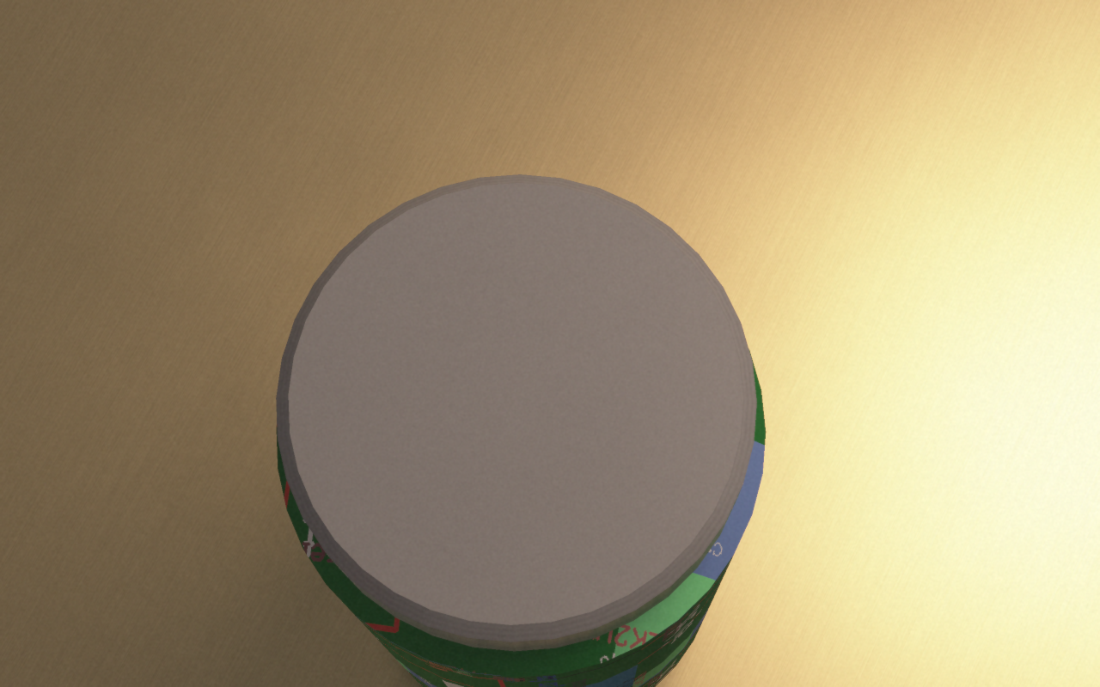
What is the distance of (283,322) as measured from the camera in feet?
1.313

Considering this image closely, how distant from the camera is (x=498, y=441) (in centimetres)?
25.4

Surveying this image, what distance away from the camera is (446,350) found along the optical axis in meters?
0.257

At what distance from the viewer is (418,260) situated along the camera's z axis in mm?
261

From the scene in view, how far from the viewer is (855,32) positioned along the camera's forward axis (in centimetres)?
41.5

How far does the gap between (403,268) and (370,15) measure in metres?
0.171

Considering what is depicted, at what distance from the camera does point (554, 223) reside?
262mm

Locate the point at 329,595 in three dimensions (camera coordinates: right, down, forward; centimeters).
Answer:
(-4.5, 5.2, 38.4)

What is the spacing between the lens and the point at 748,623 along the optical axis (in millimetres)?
381

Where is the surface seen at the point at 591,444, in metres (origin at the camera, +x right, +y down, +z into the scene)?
(0.006, 0.014, 0.253)

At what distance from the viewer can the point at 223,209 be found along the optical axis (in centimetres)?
40.7

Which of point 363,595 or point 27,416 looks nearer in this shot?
point 363,595

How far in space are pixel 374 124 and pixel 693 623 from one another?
15.7cm

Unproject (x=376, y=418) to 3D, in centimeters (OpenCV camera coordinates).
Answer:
(-2.4, 1.0, 25.5)

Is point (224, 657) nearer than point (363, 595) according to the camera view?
No

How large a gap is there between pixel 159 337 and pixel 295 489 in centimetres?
15.5

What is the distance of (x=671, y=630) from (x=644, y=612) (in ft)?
0.060

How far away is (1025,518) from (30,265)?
0.217 meters

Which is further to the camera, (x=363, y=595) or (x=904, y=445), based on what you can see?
(x=904, y=445)

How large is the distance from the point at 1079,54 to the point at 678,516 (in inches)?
8.23

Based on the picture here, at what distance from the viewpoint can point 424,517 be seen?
0.824ft
